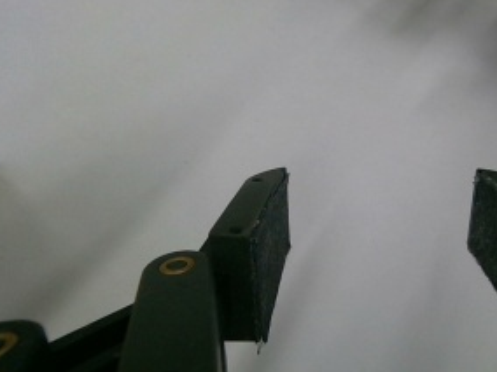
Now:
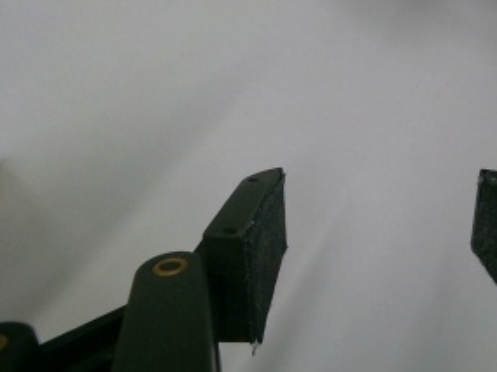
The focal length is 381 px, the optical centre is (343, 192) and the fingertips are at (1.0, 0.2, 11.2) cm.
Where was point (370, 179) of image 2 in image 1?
[374, 185]
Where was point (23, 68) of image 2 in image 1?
[21, 67]
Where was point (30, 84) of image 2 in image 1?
[28, 84]
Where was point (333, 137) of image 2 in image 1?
[338, 141]
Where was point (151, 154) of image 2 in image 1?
[154, 161]
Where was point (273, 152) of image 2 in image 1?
[279, 157]
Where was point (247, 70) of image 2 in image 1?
[254, 72]
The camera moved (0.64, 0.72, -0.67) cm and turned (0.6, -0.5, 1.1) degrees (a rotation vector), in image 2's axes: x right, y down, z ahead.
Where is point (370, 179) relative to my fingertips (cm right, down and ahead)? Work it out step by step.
Match in image 1: (374, 185)
Lens distortion: small
Corrected for the turn = (374, 185) rotated by (-0.6, 0.5, -1.1) degrees = (377, 188)
Disparity in y = 188 - 179 = 9 px, too small to triangulate
Depth by eye ~ 19.5 cm
Right of the camera = (x - centre x) * depth / focal length = (370 - 343) * 19.5 / 381 = 1.4 cm
Down from the camera = (y - centre y) * depth / focal length = (179 - 192) * 19.5 / 381 = -0.7 cm
Offset = (right, down, depth) - fingertips = (1.4, -0.7, 19.5) - (1.0, 0.2, 11.2) = (0.4, -0.9, 8.3) cm
Between the fingers? no
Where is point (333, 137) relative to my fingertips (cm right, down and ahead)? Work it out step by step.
Match in image 1: (338, 141)
Lens distortion: small
Corrected for the turn = (338, 141) rotated by (-0.6, 0.5, -1.1) degrees = (340, 145)
Disparity in y = 145 - 137 = 8 px, too small to triangulate
Depth by eye ~ 20.0 cm
Right of the camera = (x - centre x) * depth / focal length = (333 - 343) * 20.0 / 381 = -0.5 cm
Down from the camera = (y - centre y) * depth / focal length = (137 - 192) * 20.0 / 381 = -2.9 cm
Offset = (right, down, depth) - fingertips = (-0.5, -2.9, 20.0) - (1.0, 0.2, 11.2) = (-1.5, -3.1, 8.8) cm
Between the fingers? no
